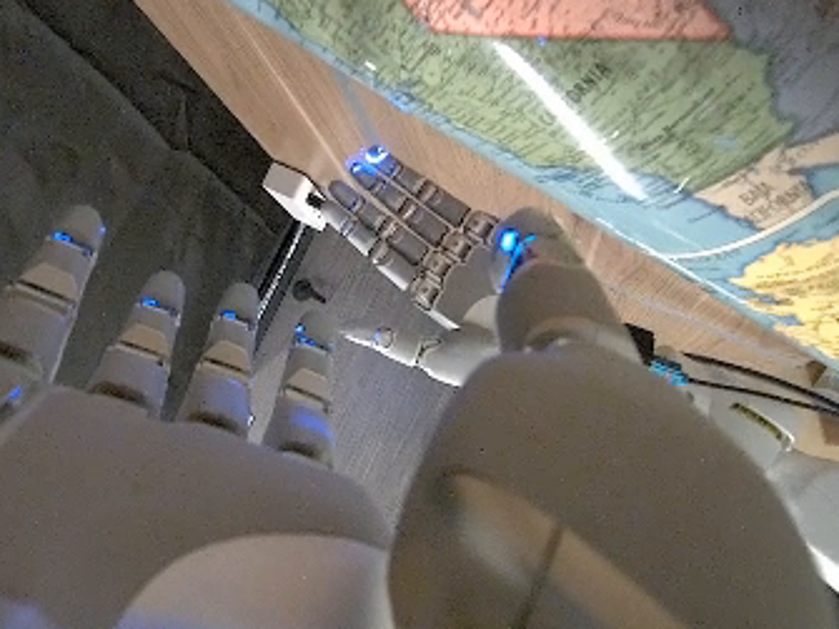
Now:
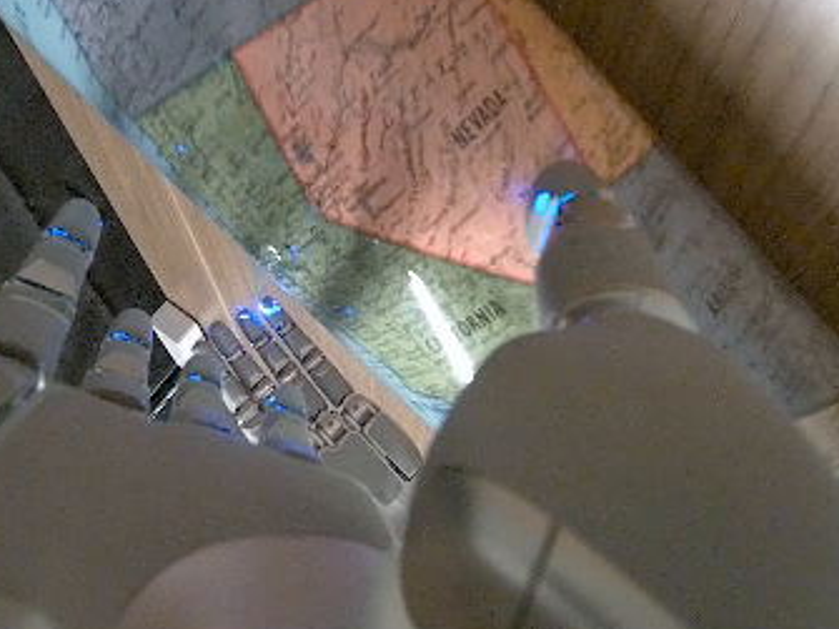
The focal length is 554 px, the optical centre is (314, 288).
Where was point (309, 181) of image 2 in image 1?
[415, 2]
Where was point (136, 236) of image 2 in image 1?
[231, 104]
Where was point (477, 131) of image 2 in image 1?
out of view
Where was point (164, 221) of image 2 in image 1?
[258, 83]
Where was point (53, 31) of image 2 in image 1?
out of view
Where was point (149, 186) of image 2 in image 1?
[237, 52]
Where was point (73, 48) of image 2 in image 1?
out of view
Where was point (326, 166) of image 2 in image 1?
out of view
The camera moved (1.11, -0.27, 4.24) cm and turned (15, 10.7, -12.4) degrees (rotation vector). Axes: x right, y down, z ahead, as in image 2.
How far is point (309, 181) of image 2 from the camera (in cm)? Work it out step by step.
In image 1: (415, 2)
Lens distortion: small, but non-square pixels can throw off triangulation
Depth ≈ 14.6 cm
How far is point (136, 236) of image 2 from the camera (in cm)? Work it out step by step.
In image 1: (231, 104)
Lens distortion: small, but non-square pixels can throw off triangulation
Depth ≈ 72.9 cm
